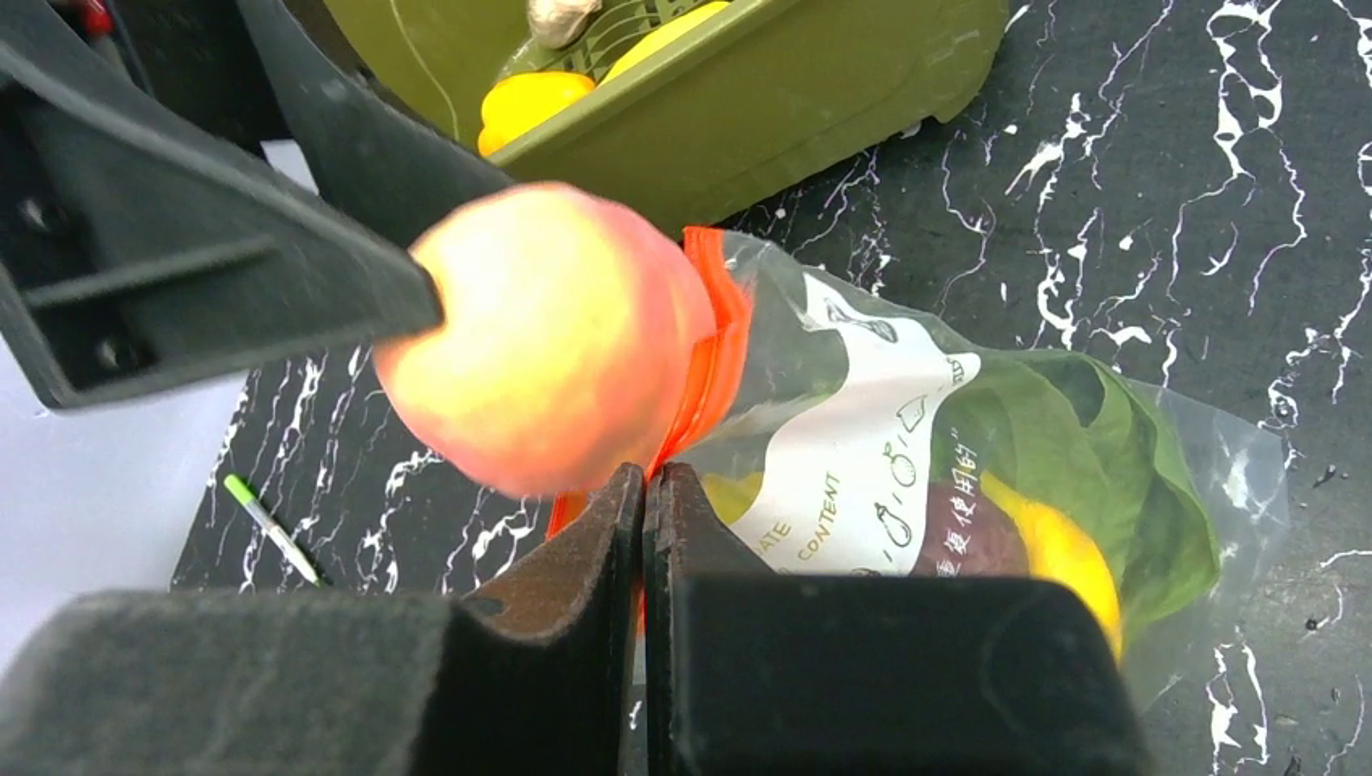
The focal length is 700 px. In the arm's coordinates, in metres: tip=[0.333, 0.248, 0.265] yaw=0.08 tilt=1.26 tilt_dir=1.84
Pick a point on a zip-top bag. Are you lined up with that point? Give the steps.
Zip-top bag: at (874, 437)
Going straight down, the gripper lands at: (901, 565)
Error right in the image ≈ 0.038 m (measured parallel to the ground, though from here the point appears left of the landing spot)
Error up in the image ≈ 0.015 m
Image right, in the arm's axes = (cos(yaw), sin(yaw)) = (cos(0.08), sin(0.08)) = (0.997, 0.080)
Image up, in the arm's axes = (-sin(yaw), cos(yaw)) = (-0.080, 0.997)
Move = error right × image right + error up × image up = 0.038 × (0.997, 0.080) + 0.015 × (-0.080, 0.997) = (0.037, 0.018) m
Target = tip + move = (0.333, 0.248) + (0.037, 0.018) = (0.370, 0.266) m
Length of the move = √(0.037² + 0.018²) = 0.041 m
Lined up (within 0.02 m)? 0.041 ≥ 0.02, so no
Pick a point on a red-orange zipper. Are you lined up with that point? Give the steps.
Red-orange zipper: at (712, 348)
Going straight down, the gripper lands at: (901, 565)
Error right in the image ≈ 0.011 m (measured parallel to the ground, though from here the point appears left of the landing spot)
Error up in the image ≈ 0.030 m
Image right, in the arm's axes = (cos(yaw), sin(yaw)) = (cos(0.08), sin(0.08)) = (0.997, 0.080)
Image up, in the arm's axes = (-sin(yaw), cos(yaw)) = (-0.080, 0.997)
Move = error right × image right + error up × image up = 0.011 × (0.997, 0.080) + 0.030 × (-0.080, 0.997) = (0.009, 0.031) m
Target = tip + move = (0.333, 0.248) + (0.009, 0.031) = (0.342, 0.279) m
Length of the move = √(0.009² + 0.031²) = 0.032 m
Lined up (within 0.02 m)? 0.032 ≥ 0.02, so no
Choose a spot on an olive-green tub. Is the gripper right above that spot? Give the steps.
Olive-green tub: at (809, 89)
Going straight down, the gripper lands at: (901, 565)
Error right in the image ≈ 0.002 m
Error up in the image ≈ 0.216 m
Image right, in the arm's axes = (cos(yaw), sin(yaw)) = (cos(0.08), sin(0.08)) = (0.997, 0.080)
Image up, in the arm's axes = (-sin(yaw), cos(yaw)) = (-0.080, 0.997)
Move = error right × image right + error up × image up = 0.002 × (0.997, 0.080) + 0.216 × (-0.080, 0.997) = (-0.015, 0.216) m
Target = tip + move = (0.333, 0.248) + (-0.015, 0.216) = (0.318, 0.464) m
Length of the move = √((-0.015)² + 0.216²) = 0.217 m
Lined up (within 0.02 m)? 0.217 ≥ 0.02, so no
